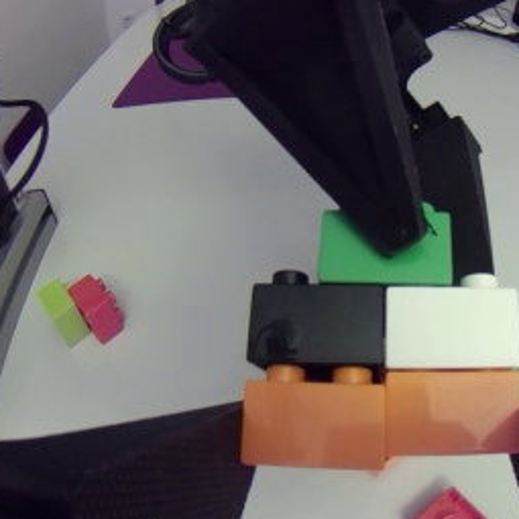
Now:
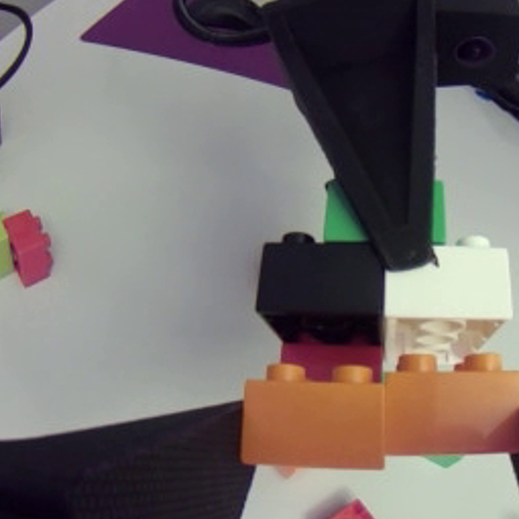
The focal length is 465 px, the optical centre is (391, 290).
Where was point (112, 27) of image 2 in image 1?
[141, 87]
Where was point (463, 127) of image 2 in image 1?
[514, 83]
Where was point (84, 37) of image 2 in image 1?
[116, 104]
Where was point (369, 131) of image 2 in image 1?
[316, 116]
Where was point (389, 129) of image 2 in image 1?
[334, 107]
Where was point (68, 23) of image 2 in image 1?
[100, 93]
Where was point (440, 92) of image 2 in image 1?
[483, 56]
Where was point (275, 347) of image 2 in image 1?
hidden
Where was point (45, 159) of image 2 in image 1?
[103, 225]
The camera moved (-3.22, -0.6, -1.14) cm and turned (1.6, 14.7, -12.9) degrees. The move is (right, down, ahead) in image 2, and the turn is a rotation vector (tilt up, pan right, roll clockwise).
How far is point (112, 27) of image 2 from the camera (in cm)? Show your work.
In image 1: (141, 87)
Lens distortion: too large to triangulate
Estimated depth: about 42.3 cm
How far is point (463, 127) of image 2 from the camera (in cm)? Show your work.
In image 1: (514, 83)
Lens distortion: too large to triangulate
Estimated depth: about 66.4 cm
